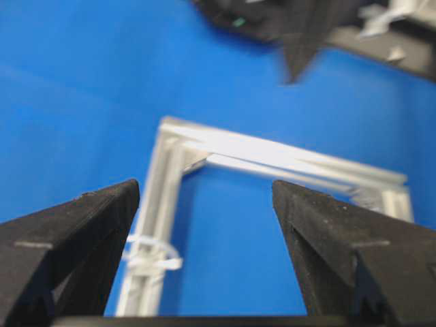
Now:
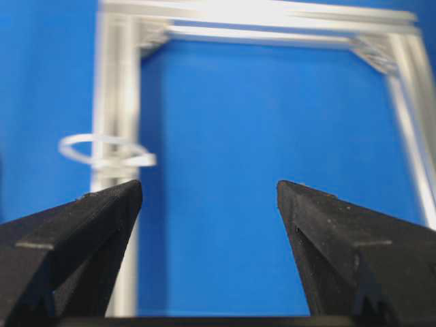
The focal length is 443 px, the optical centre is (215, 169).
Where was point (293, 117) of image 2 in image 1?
hidden
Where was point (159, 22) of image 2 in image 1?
[201, 153]
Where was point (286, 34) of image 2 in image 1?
[299, 176]
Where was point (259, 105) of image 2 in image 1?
[271, 230]
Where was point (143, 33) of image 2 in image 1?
[187, 160]
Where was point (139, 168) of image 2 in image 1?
[167, 270]
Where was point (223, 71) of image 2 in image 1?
[245, 198]
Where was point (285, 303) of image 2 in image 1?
out of view
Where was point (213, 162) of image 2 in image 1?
[229, 273]
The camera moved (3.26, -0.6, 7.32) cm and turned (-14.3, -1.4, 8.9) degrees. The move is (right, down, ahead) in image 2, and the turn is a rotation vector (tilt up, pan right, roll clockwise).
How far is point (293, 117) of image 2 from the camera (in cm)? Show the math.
Same point in image 1: hidden, so can't triangulate
Depth ≈ 39.4 cm
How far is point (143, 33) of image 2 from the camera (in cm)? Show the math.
Same point in image 1: (187, 160)
Lens distortion: small
Without the rotation = (187, 160) rotated by (14.3, 1.4, -8.9) degrees = (187, 51)
Shift in x = 187 − 143 = 44 px
Pixels from centre = 187 − 215 = -28 px
Depth = (focal length × move right − pixels from centre × move ahead) ÷ shift = (443 × 3.26 − (-28) × 7.32) ÷ 44 = (1444.18 − (-204.96)) ÷ 44 = 1649.14 ÷ 44 = 37.5 cm
